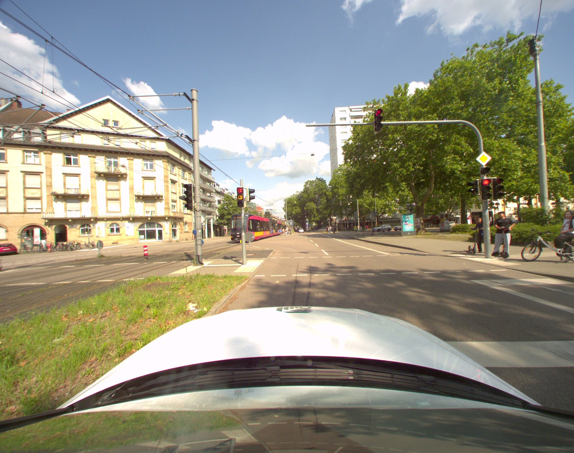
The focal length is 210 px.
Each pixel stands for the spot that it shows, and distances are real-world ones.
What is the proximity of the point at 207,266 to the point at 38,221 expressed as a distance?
4084 cm

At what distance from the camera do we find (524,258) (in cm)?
758

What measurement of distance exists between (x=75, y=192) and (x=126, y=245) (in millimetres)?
10544

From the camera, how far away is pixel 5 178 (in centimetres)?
3057

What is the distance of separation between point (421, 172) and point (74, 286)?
35.4 m

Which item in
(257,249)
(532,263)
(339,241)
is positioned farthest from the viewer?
(339,241)

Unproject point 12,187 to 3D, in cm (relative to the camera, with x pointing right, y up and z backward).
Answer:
(-3982, 528, -3069)

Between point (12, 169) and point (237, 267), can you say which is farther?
point (12, 169)

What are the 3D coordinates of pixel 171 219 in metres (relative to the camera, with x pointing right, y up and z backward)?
(-21.77, 1.09, -39.00)

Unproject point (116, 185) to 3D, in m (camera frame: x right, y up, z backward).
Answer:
(-28.82, 6.45, -35.53)

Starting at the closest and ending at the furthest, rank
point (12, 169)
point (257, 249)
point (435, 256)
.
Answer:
point (435, 256) < point (257, 249) < point (12, 169)

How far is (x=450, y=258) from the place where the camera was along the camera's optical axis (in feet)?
30.2

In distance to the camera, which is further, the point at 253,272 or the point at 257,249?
the point at 257,249

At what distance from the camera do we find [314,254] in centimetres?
1198

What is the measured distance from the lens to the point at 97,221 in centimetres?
3423

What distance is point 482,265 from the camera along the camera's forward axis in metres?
7.43

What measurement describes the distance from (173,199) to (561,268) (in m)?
45.5

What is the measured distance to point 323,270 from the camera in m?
7.32

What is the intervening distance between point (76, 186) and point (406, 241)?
1827 inches

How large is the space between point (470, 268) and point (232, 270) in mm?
8030

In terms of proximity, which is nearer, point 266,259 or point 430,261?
point 430,261

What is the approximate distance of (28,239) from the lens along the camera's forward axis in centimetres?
3127

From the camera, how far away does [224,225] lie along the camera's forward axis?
68.3 metres
